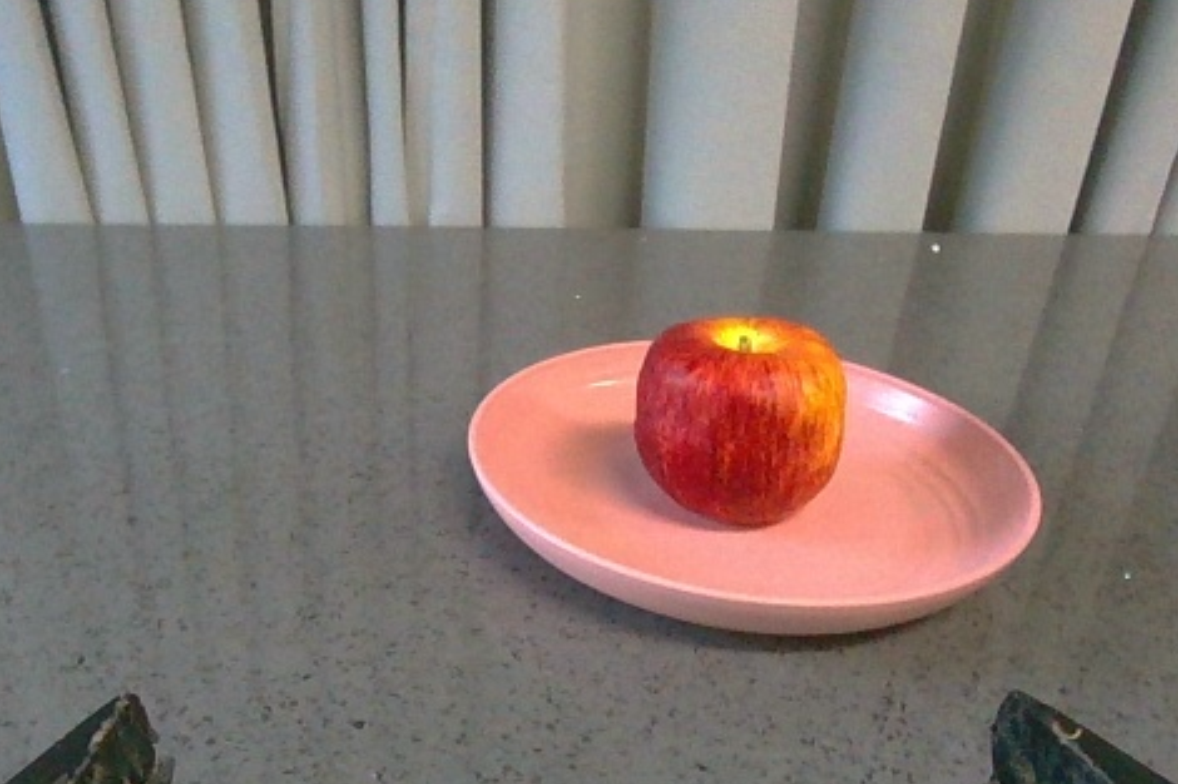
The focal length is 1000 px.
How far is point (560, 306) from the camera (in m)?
0.576
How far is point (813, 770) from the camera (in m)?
0.255
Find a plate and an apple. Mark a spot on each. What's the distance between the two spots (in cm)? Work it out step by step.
Plate: pixel (916, 557), depth ≈ 33.1 cm
Apple: pixel (738, 414), depth ≈ 31.4 cm
Gap in the image plane ≈ 7.9 cm
Depth gap = 33.1 − 31.4 = 1.7 cm
Total distance = √(gap in the image plane² + depth gap²) = √(7.9² + 1.7²) = 8.1 cm
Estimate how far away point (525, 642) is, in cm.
30.0
